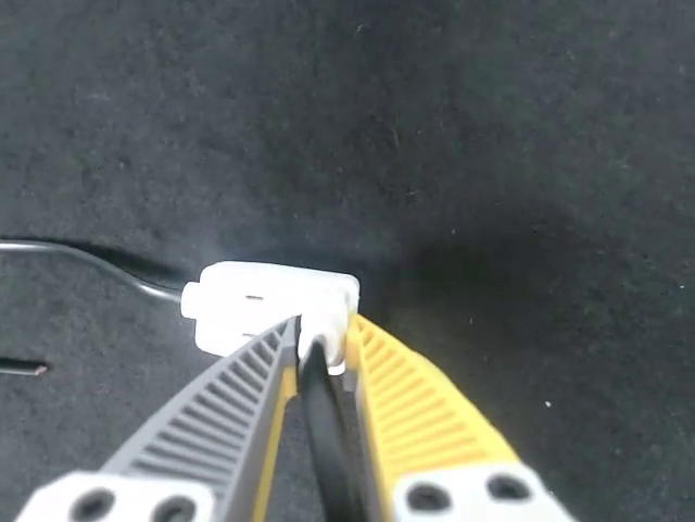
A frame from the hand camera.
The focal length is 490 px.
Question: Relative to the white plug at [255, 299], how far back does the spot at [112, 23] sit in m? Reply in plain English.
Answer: The depth of the spot at [112, 23] exceeds that of the white plug at [255, 299] by 0.026 m.

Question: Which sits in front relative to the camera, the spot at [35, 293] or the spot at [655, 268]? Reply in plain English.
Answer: Comparing the spot at [35, 293] and the spot at [655, 268], the smaller distance from the camera belongs to the spot at [655, 268].

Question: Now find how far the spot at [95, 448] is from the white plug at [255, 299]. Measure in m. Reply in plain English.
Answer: The segment joining the white plug at [255, 299] and the spot at [95, 448] has a length of 0.095 m.

